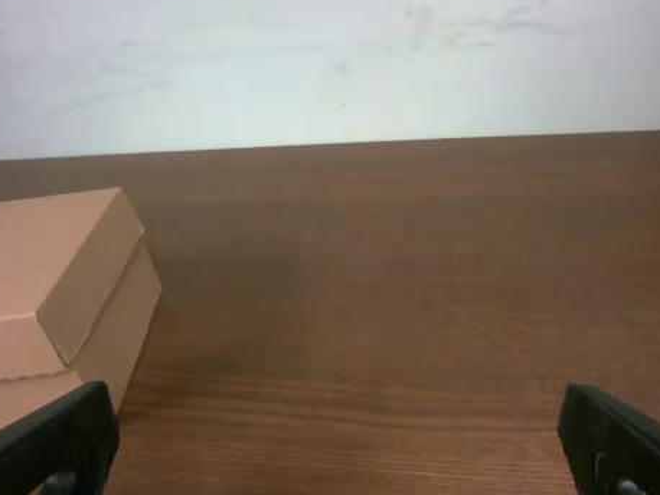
Operator: The gripper tips — how far from the box at (23, 285)? Tell me briefly.
Robot: The Euclidean distance from the gripper fingertips to the box at (23, 285) is 22.9cm.
